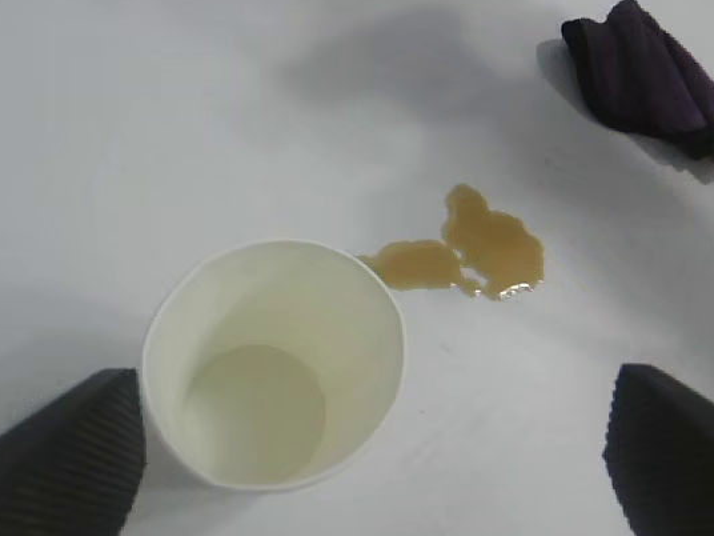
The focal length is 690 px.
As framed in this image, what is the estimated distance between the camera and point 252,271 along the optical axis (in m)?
0.223

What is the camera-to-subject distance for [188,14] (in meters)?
0.357

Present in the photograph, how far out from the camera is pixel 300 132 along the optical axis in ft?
1.112

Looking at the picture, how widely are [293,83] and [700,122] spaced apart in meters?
0.221

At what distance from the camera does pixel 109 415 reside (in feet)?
0.365

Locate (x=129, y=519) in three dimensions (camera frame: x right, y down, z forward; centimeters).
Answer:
(-7.9, 8.8, 24.6)

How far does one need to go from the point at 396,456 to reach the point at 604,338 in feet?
0.393

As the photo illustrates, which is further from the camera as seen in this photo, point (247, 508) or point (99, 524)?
point (247, 508)

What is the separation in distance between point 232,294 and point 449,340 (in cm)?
11.3

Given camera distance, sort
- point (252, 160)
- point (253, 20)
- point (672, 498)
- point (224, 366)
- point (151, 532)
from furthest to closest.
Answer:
point (253, 20) > point (252, 160) > point (224, 366) > point (151, 532) > point (672, 498)

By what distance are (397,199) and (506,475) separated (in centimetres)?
13.6

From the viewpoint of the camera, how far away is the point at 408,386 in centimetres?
29.0

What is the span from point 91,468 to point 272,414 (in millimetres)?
168

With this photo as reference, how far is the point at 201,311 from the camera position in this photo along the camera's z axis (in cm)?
22.4

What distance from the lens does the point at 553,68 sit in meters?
0.398

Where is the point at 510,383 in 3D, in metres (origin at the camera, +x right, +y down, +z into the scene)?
(0.068, 0.051, 0.302)

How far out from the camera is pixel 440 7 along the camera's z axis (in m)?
0.400

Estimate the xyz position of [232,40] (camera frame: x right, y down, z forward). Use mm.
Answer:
(-64, -117, 356)

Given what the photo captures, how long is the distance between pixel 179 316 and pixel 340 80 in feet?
0.630

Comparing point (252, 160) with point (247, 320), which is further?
point (252, 160)

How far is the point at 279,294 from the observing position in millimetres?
240

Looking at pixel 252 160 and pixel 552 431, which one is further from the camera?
pixel 252 160

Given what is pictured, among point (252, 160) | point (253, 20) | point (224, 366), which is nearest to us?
point (224, 366)
